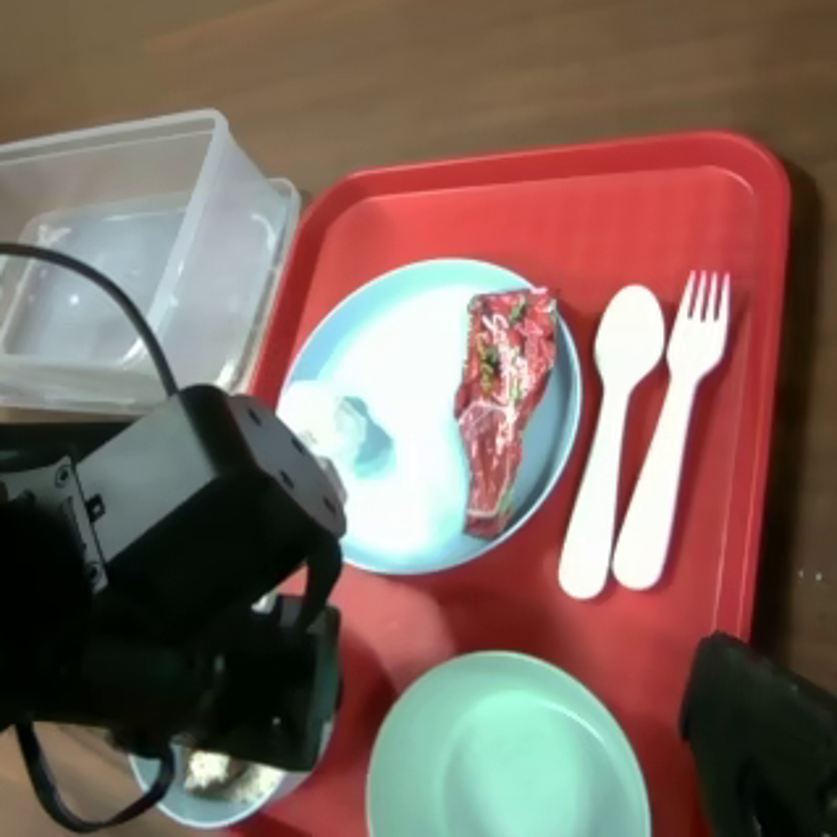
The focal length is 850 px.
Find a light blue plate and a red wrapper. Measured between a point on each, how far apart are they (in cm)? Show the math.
Light blue plate: pixel (502, 756), depth: about 38.9 cm
Red wrapper: pixel (507, 360), depth: about 45.7 cm
Difference in the image plane: about 18.3 cm
Depth difference = 45.7 - 38.9 = 6.8 cm
Total distance = sqrt(difference in the image plane^2 + depth difference^2) = sqrt(18.3^2 + 6.8^2) = 19.5 cm
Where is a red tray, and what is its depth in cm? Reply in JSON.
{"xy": [607, 216], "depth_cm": 47.6}
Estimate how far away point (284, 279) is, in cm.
57.4
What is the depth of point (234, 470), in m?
0.228
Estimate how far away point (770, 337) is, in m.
0.390
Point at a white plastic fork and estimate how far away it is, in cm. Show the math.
Position in the image: (699, 321)
Edge pixels: (633, 589), (714, 274)
Apparent size = sqrt((714 - 633)^2 + (589 - 274)^2) = 325 px
Actual size: about 15.9 cm
Distance from the camera = focal length * actual size / apparent size = 850 * 15.9 / 325 = 41.6 cm
